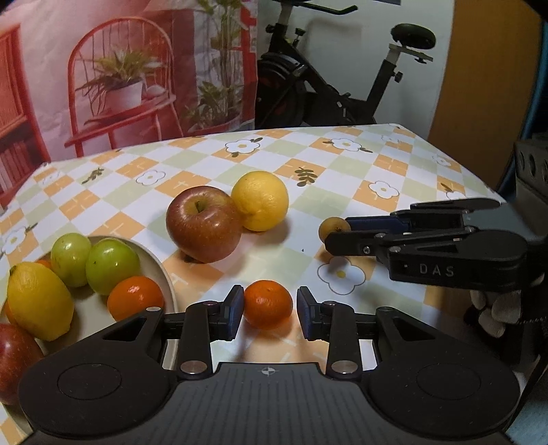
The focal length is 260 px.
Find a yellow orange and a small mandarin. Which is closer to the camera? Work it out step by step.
Yellow orange: at (259, 200), depth ~ 22.0 cm
Small mandarin: at (268, 302), depth ~ 15.0 cm
Depths: 15.0 < 22.0
Closer to the camera: small mandarin
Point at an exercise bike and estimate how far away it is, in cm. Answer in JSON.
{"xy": [329, 89], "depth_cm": 98.2}
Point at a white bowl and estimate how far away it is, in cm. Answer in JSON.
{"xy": [163, 274], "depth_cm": 17.8}
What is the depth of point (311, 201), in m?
0.293
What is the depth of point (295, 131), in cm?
45.7
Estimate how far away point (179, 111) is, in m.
0.894
